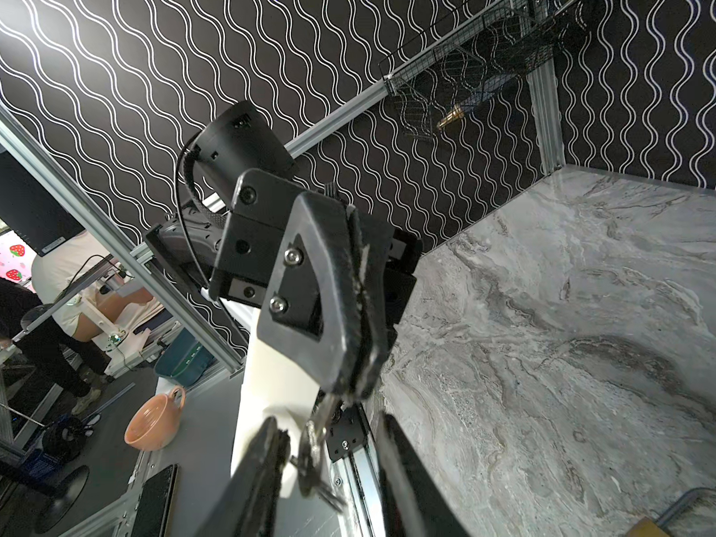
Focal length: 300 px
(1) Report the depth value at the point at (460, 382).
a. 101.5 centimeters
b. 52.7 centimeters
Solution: b.
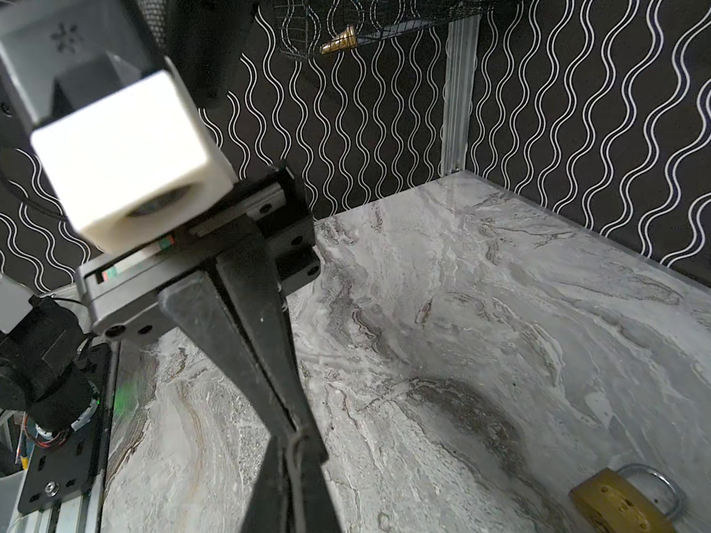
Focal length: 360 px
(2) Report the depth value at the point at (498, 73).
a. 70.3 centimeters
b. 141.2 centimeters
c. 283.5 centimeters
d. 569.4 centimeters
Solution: a.
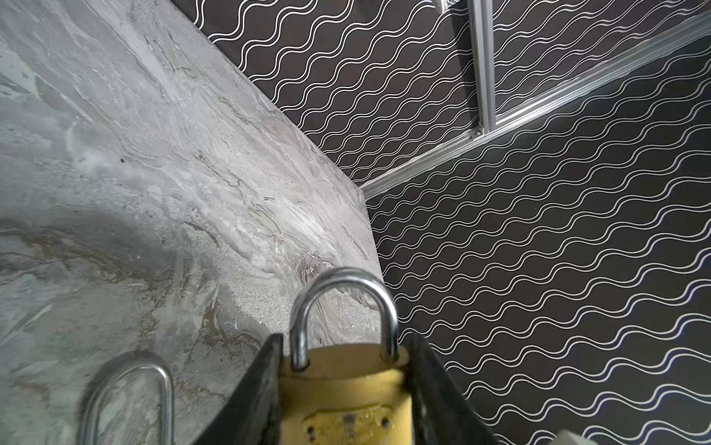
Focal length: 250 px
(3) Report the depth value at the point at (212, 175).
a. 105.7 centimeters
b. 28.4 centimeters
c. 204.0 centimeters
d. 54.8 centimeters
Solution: b.
